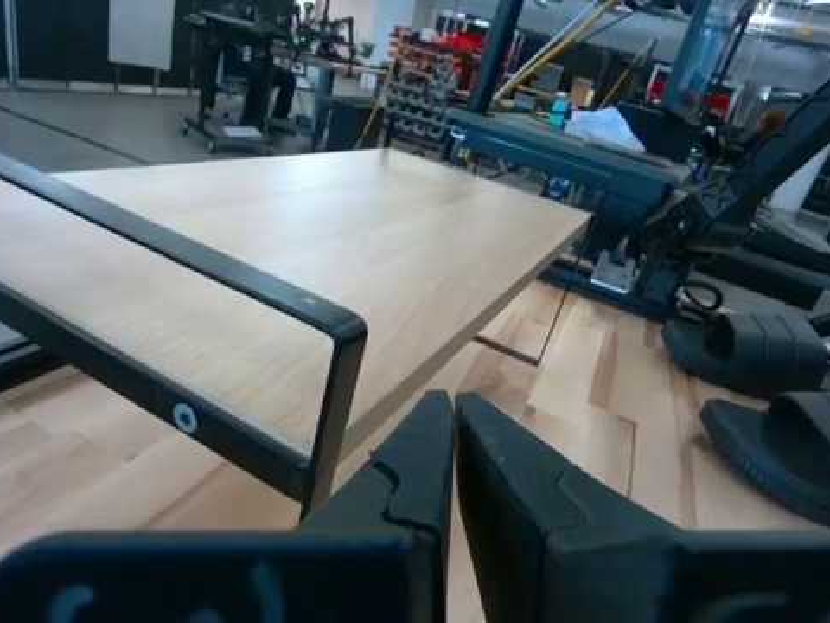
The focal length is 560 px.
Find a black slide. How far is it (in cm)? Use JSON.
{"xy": [756, 353], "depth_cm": 52.4}
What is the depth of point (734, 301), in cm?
77.9
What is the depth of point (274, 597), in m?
0.035
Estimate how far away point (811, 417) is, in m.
0.425
